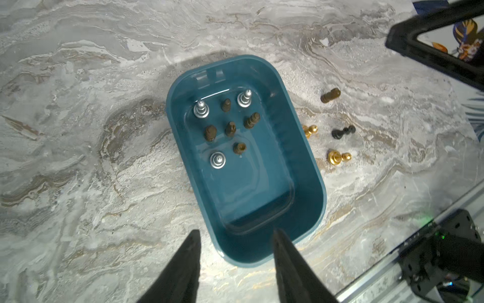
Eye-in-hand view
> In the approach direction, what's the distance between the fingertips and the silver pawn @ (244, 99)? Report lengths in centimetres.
21.4
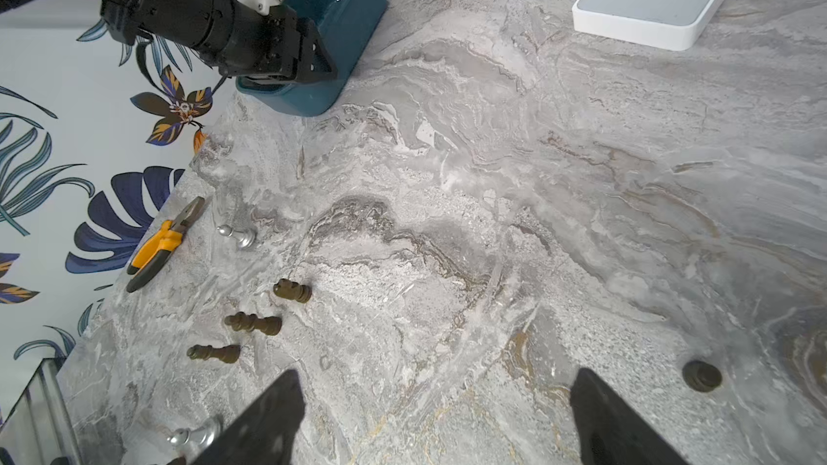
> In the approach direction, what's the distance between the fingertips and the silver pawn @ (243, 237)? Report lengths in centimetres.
29.6
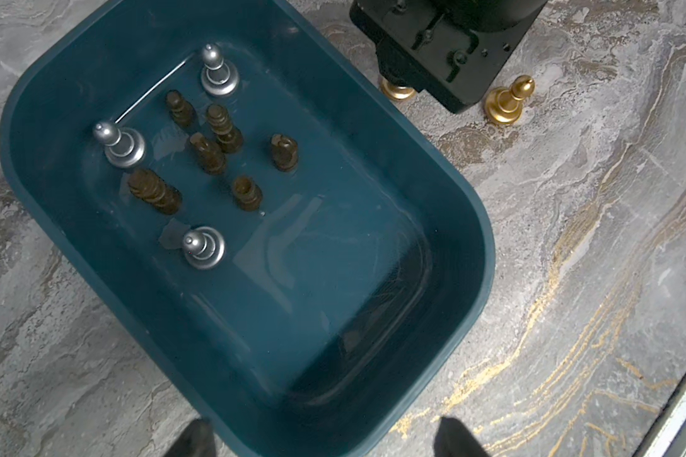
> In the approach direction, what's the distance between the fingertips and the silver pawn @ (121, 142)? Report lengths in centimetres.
18.3
